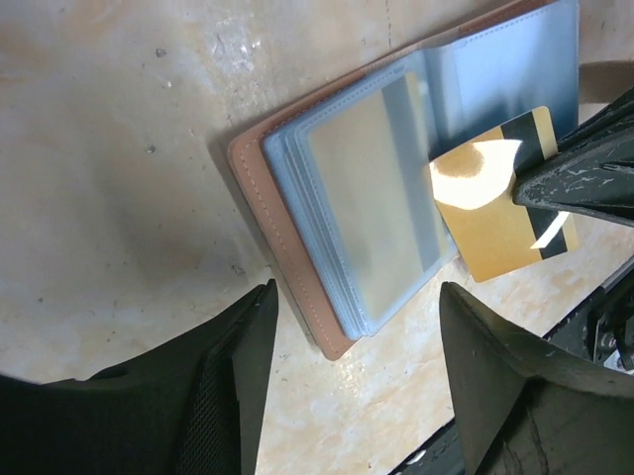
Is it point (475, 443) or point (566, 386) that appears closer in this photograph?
point (566, 386)

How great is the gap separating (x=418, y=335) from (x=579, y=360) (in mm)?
148

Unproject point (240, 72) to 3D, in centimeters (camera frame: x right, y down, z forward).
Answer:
(-2.3, -4.9, 13.1)

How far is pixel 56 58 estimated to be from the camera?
10.8 centimetres

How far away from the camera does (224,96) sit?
13.1cm

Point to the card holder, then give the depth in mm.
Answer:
(263, 188), 145 mm

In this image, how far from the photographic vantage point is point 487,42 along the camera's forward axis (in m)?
0.16

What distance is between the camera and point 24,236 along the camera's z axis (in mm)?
118

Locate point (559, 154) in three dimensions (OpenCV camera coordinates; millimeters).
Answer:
(99, -34, 165)

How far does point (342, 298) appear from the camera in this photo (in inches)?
6.69

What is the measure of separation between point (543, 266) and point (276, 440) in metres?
0.20

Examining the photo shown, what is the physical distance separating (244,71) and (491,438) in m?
0.12

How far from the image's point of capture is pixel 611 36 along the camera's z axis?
0.725ft

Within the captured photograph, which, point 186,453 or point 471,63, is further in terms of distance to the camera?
point 471,63

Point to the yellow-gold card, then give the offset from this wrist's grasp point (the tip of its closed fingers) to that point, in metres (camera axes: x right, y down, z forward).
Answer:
[500, 213], offset (0.068, -0.030, 0.035)

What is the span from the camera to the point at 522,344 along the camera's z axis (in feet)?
0.28

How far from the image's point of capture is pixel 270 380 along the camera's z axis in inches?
7.07

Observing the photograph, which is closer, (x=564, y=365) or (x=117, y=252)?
(x=564, y=365)

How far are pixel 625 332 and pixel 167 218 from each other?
39.6 centimetres
